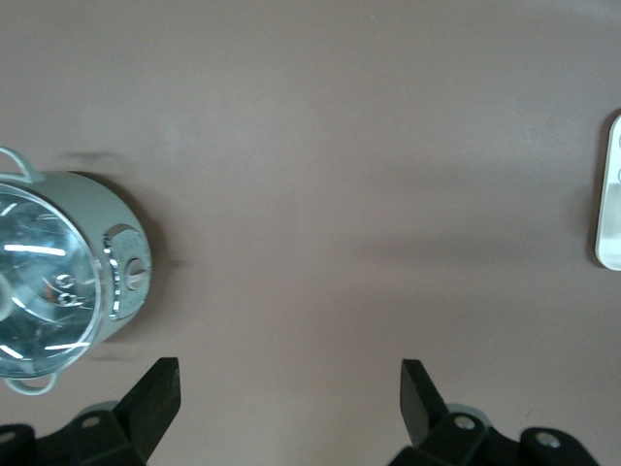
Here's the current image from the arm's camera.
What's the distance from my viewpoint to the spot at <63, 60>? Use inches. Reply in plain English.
The distance between the lens and the spot at <63, 60> is 19.9 in.
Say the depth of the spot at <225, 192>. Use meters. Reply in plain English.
The range from the camera to the spot at <225, 192> is 0.534 m.
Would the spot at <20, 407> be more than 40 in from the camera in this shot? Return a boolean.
false
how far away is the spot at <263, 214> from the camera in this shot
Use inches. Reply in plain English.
The camera sees the spot at <263, 214> at a depth of 21.2 in.
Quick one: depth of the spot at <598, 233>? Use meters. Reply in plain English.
The spot at <598, 233> sits 0.519 m from the camera.
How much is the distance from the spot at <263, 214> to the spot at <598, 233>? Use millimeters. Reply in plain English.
The vector from the spot at <263, 214> to the spot at <598, 233> has a length of 470 mm.
